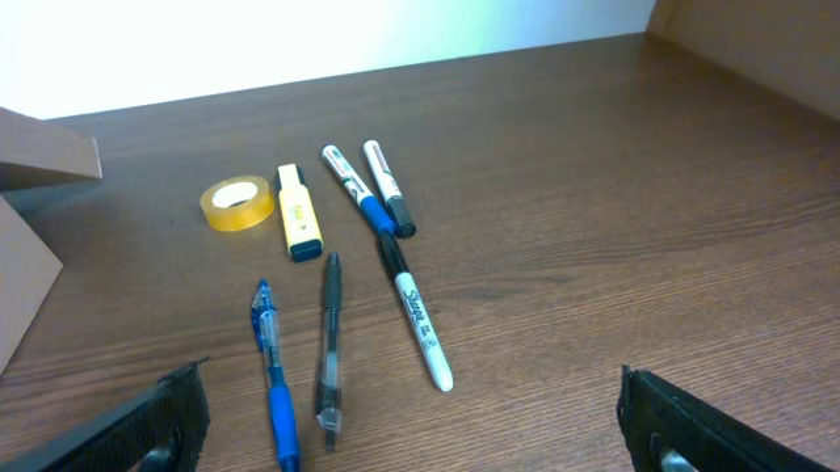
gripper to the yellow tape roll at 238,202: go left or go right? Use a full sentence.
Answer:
Relative to my fingers, the yellow tape roll at 238,202 is on my left.
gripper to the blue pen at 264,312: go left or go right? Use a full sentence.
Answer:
Relative to my fingers, the blue pen at 264,312 is on my left.
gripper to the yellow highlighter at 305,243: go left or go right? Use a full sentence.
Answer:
Relative to my fingers, the yellow highlighter at 305,243 is on my left.
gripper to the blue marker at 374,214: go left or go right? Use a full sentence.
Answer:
Relative to my fingers, the blue marker at 374,214 is on my left.
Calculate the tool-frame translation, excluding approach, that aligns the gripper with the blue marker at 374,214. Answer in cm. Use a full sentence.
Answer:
Aligning the claw with the blue marker at 374,214 in the gripper's frame takes 3.5 cm left and 5.6 cm down.
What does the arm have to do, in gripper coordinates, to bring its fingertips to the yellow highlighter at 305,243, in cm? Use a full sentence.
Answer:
Using the gripper's own axes, the move from the fingertips to the yellow highlighter at 305,243 is 8.4 cm left, 6.7 cm down and 21.5 cm forward.
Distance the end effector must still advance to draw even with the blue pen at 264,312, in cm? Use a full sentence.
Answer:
Along the gripper's pointing direction, the blue pen at 264,312 lies ahead of the fingertips by 15.9 cm.
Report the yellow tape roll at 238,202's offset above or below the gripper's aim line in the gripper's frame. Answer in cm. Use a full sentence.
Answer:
In the gripper frame, the vertical correction needed to align with the yellow tape roll at 238,202 is 5.4 cm down.
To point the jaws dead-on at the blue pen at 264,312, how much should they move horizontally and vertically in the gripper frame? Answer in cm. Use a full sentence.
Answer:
To line the gripper up with the blue pen at 264,312 in its own frame, it should move 10.0 cm left and 9.1 cm down.
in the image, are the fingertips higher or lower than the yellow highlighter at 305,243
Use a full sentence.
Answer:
In the image, the fingertips appear lower than the yellow highlighter at 305,243.
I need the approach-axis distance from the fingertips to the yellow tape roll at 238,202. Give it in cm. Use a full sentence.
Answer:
Counting only the direction the gripper points, the yellow tape roll at 238,202 is ahead of the jaw tips by 26.8 cm.
